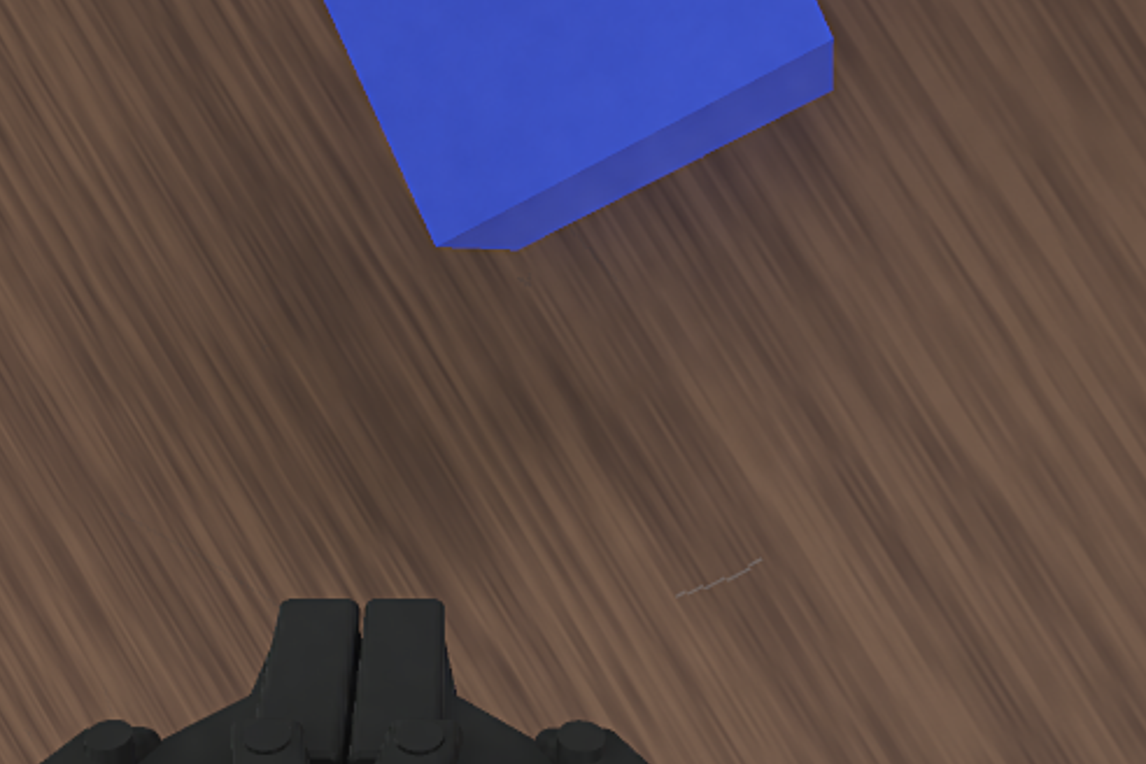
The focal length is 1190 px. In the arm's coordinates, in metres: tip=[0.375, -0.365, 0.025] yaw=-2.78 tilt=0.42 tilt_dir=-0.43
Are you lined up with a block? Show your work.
Block: at (562, 43)
Spot straight below the gripper: (494, 551)
Gap right in the image: about 0.019 m
Gap up in the image: about 0.071 m
Image right, in the arm's axes = (cos(yaw), sin(yaw)) = (cos(-2.78), sin(-2.78)) = (-0.935, -0.354)
Image up, in the arm's axes = (-sin(yaw), cos(yaw)) = (0.354, -0.935)
Move = gap right * image right + gap up * image up = 0.019 * (-0.935, -0.354) + 0.071 * (0.354, -0.935) = (0.007, -0.073) m
New position = tip + move = (0.375, -0.365) + (0.007, -0.073) = (0.382, -0.438) m
Distance to move = sqrt(0.007^2 + (-0.073)^2) = 0.073 m
Lined up (within 0.02 m)? 0.073 >= 0.02, so no
